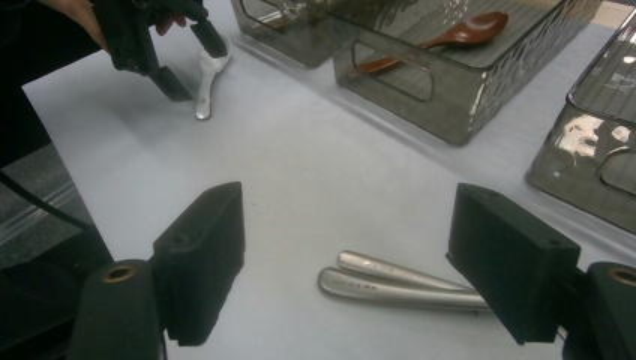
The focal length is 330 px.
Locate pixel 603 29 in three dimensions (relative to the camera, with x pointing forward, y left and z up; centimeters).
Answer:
(34.0, -30.0, 15.8)

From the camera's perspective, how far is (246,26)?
41.2 centimetres

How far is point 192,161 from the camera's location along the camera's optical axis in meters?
0.305

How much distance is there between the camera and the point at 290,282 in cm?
22.3

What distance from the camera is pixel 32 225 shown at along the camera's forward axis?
41.26 inches

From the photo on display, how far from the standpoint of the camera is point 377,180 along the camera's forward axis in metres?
0.264

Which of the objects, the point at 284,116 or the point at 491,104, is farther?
the point at 284,116

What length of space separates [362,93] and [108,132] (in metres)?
0.271

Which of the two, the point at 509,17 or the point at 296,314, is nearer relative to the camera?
the point at 296,314

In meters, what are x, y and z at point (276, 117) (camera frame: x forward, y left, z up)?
(0.326, 0.041, 0.062)

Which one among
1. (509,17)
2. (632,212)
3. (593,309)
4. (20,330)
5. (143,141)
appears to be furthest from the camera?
(509,17)

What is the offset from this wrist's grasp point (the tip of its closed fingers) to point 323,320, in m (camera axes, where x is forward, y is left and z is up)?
(0.093, 0.005, -0.082)

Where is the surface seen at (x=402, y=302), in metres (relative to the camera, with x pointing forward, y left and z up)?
(0.201, -0.052, -0.075)

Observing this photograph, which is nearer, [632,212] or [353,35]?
[632,212]

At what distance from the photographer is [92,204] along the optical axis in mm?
289

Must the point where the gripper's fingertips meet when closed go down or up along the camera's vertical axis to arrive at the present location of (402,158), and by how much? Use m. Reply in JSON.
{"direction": "up", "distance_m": 0.025}

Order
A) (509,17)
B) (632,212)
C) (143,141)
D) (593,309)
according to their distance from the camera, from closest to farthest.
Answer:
(593,309) → (632,212) → (143,141) → (509,17)

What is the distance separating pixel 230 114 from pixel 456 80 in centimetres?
21.8

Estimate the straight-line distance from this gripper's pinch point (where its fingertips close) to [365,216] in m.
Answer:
0.138

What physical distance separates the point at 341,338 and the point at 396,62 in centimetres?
27.4

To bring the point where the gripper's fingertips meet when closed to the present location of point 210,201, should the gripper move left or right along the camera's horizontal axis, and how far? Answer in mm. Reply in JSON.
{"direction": "left", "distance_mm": 37}

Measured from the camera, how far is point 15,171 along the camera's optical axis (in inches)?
47.38

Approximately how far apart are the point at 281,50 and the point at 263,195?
20.4 cm

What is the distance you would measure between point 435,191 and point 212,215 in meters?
0.208

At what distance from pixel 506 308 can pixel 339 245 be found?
0.160m

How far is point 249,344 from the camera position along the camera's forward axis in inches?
7.95

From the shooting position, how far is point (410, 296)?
0.199 meters
